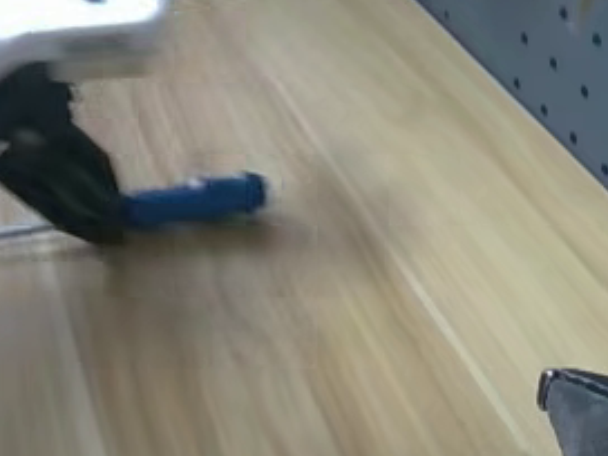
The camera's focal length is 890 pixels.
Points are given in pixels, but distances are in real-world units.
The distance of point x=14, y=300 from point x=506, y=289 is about 21.7 centimetres.
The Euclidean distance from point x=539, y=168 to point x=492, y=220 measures 4.4 centimetres.
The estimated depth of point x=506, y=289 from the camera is 38.8 centimetres.
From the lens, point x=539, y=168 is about 44.6 centimetres away.
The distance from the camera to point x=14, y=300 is 39.4 centimetres.
